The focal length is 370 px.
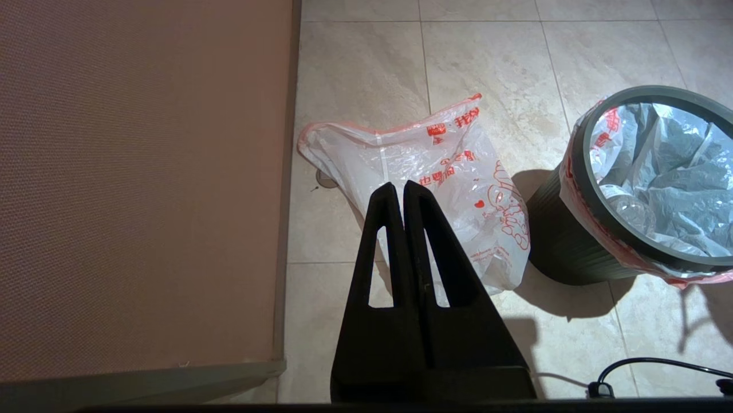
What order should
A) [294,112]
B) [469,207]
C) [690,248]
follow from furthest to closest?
1. [294,112]
2. [469,207]
3. [690,248]

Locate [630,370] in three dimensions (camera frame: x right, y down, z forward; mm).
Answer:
(457, 283, 644)

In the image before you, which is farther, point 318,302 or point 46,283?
point 318,302

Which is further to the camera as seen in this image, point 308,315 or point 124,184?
point 308,315

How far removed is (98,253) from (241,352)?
0.266 metres

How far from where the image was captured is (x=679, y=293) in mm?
694

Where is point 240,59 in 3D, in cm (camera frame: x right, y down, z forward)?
(-16.2, -19.0, 47.9)

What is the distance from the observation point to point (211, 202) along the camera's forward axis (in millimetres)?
375

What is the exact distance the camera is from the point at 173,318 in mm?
301

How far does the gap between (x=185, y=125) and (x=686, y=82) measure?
1.153 m

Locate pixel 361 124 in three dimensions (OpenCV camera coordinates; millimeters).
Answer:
(-12, -186, 831)

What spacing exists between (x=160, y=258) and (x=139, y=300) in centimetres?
3.6

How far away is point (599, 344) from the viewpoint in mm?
658

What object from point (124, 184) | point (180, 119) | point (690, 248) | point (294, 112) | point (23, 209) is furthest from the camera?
point (294, 112)

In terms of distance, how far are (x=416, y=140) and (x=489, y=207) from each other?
232 millimetres

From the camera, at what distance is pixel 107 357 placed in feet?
0.746

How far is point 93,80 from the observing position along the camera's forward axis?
22.0 cm

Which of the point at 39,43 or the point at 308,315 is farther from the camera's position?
the point at 308,315

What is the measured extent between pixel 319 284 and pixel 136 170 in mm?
450

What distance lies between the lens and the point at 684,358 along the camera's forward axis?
2.139 feet

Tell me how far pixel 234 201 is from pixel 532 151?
25.73 inches

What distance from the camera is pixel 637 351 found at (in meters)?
0.655

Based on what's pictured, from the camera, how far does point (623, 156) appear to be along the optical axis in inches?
21.78
